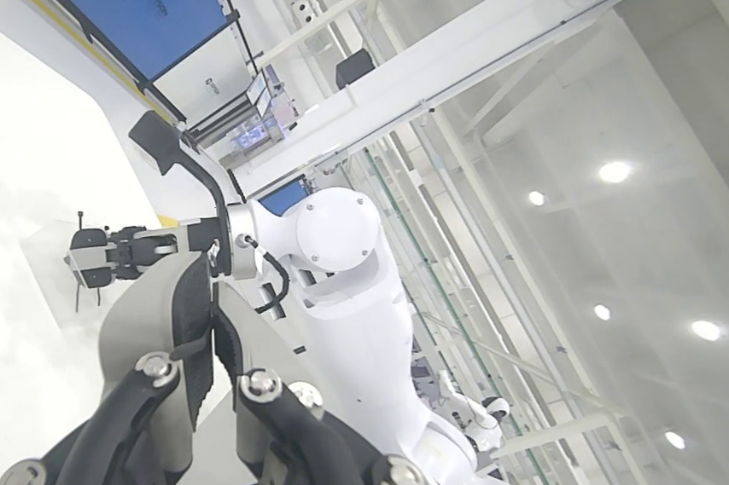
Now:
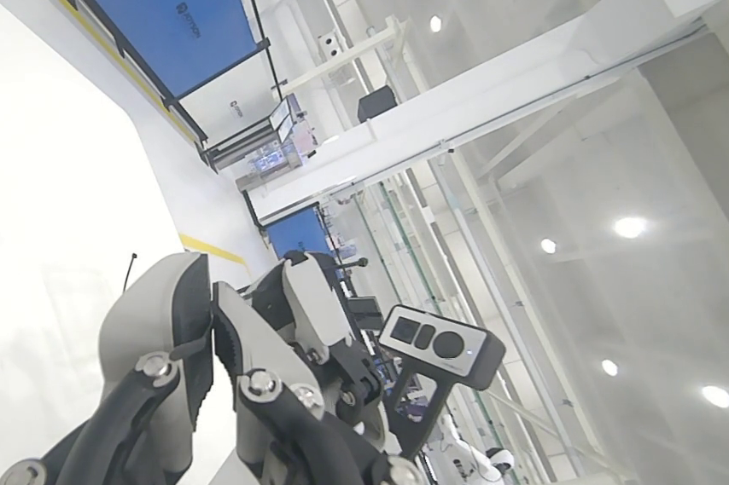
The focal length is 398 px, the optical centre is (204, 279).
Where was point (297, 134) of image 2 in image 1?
[277, 107]
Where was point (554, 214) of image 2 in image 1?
[540, 165]
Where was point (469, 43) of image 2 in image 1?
out of view
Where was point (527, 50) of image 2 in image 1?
[501, 0]
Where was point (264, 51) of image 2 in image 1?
[234, 24]
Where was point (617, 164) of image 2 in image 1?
[598, 109]
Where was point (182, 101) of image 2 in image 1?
[156, 83]
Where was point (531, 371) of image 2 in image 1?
[524, 322]
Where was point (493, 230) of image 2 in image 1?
[480, 186]
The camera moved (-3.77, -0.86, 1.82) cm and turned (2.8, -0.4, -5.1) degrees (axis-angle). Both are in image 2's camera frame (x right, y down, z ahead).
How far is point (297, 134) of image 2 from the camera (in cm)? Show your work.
In image 1: (277, 107)
Lens distortion: small
With the camera's turn undone = (277, 107) rotated by (-2.8, 0.4, 5.1) degrees = (292, 136)
Disparity in x = 292 − 297 = -5 px, too small to triangulate
Depth ≈ 362.1 cm
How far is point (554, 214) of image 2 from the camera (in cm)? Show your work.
In image 1: (540, 165)
Lens distortion: too large to triangulate
Depth ≈ 331.4 cm
